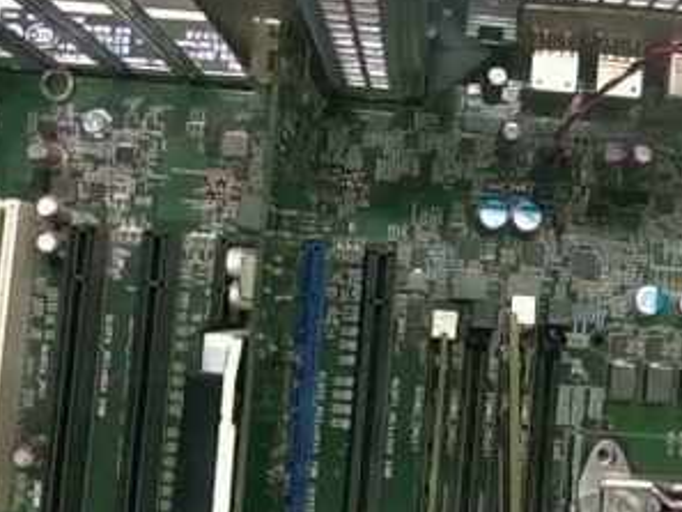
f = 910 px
distance camera to the spot at x=88, y=508 (millimeters): 263
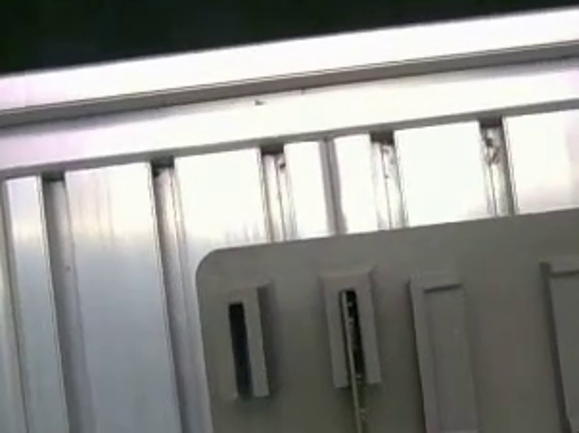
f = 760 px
distance camera to the spot at x=104, y=407 (millimeters): 274
